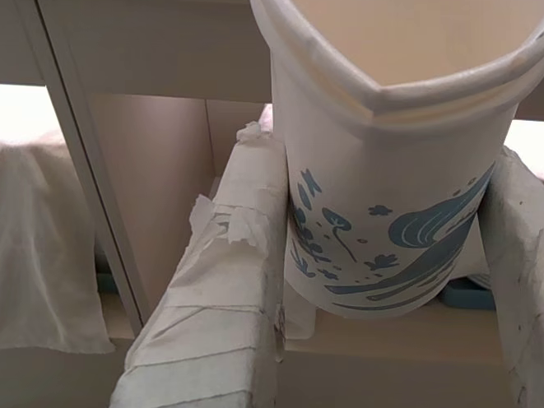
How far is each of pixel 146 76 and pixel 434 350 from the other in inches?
20.36

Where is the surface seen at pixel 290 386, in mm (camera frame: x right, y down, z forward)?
(28, 266, 792)

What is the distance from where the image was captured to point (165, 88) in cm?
46.1

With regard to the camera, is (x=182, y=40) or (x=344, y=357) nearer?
(x=182, y=40)

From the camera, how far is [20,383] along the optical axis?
2.859 ft

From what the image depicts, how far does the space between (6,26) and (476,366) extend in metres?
0.663

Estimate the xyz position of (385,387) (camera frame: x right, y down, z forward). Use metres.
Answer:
(0.166, 0.268, 0.772)

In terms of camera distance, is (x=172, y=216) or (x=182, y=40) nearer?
(x=182, y=40)

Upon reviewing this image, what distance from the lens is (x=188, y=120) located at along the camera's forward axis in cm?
80.0

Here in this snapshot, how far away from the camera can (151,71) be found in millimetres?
453

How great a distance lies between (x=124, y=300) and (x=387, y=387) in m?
0.384

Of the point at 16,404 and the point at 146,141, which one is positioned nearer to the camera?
the point at 146,141

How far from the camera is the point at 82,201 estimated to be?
2.389 feet

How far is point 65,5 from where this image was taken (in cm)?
42.3

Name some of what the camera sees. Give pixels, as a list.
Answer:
- cup [397,143]

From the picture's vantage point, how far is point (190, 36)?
42.2 cm

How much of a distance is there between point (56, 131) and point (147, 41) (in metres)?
0.343

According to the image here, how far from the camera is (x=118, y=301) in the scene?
784mm
